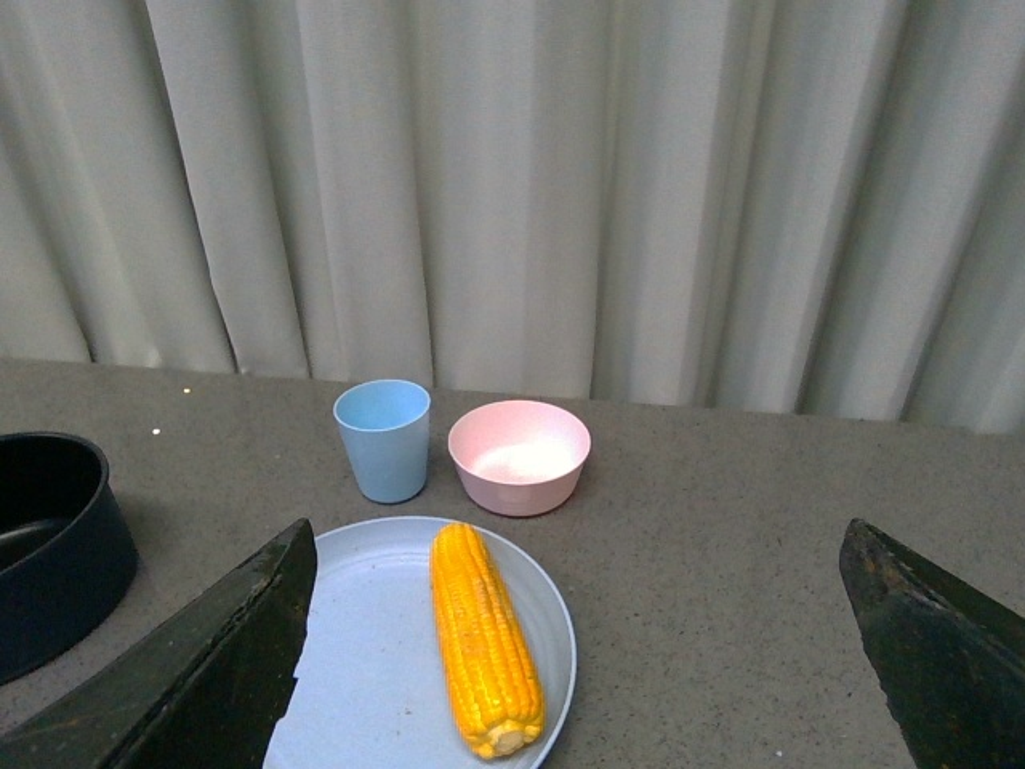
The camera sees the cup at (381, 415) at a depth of 55.1 cm.
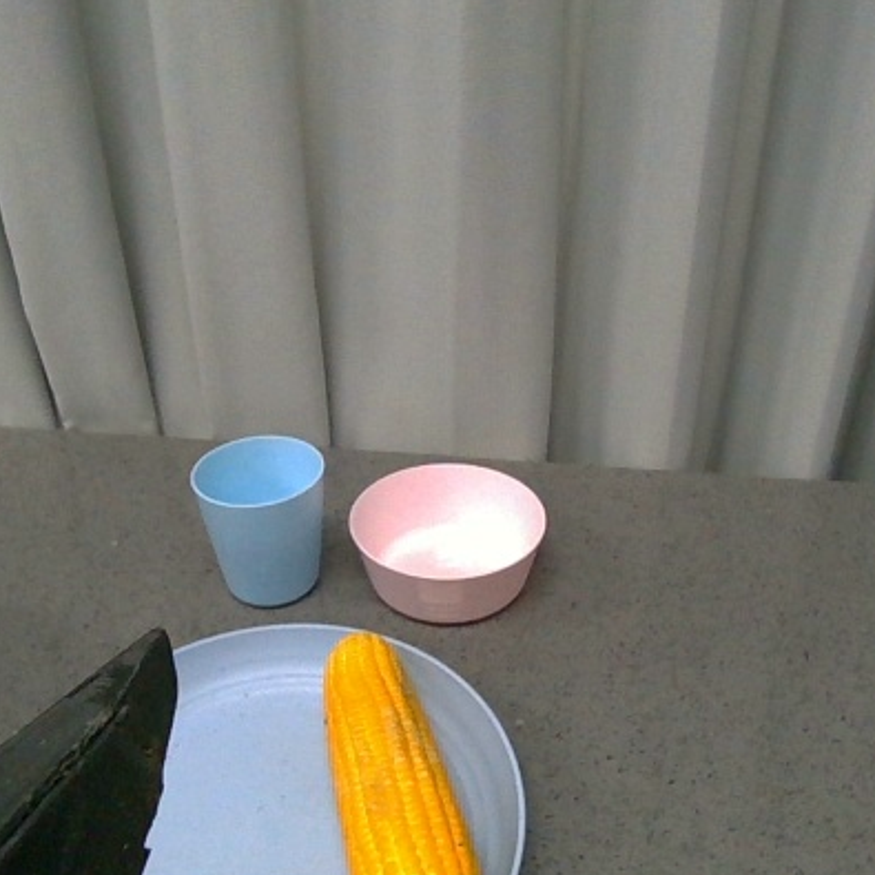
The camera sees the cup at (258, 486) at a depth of 55.3 cm.
